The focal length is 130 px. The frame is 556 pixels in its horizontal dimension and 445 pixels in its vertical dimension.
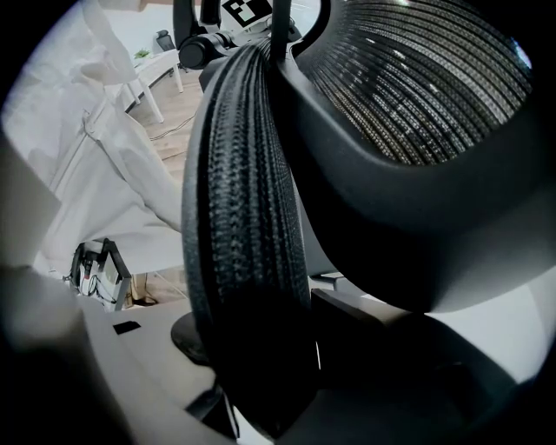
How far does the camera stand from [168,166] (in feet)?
3.194

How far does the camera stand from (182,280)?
814 millimetres

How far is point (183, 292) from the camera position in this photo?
0.787 meters

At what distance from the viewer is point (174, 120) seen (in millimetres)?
1105

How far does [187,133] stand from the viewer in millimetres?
1100

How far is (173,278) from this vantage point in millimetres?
800

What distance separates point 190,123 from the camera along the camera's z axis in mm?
1139

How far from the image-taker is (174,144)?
1.038 meters
